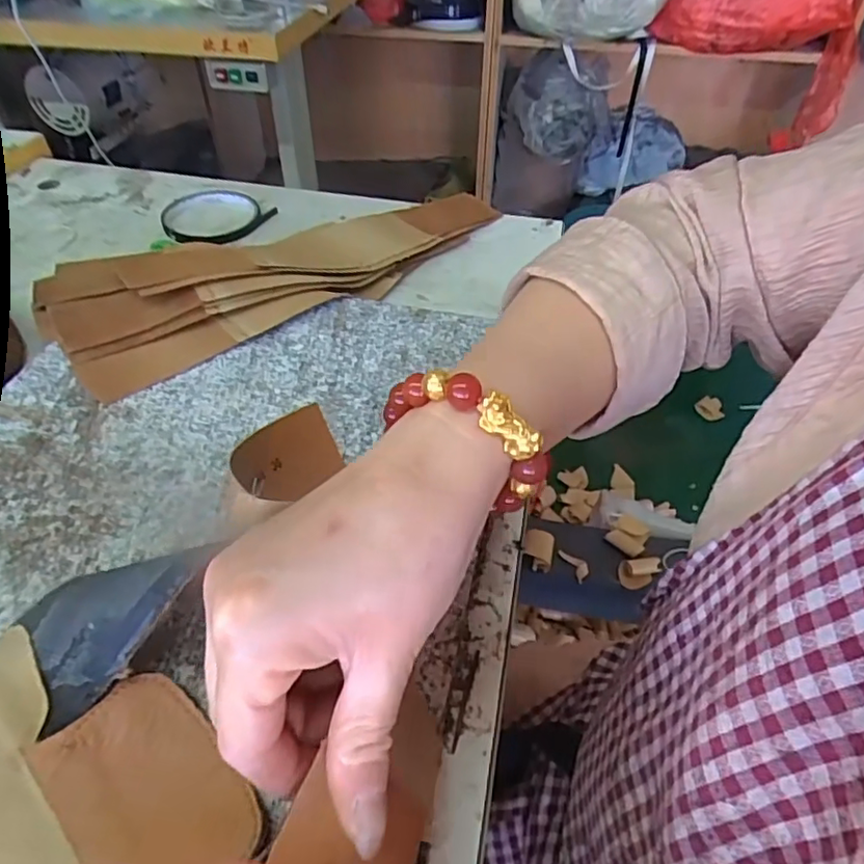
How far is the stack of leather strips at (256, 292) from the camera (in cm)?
48.8
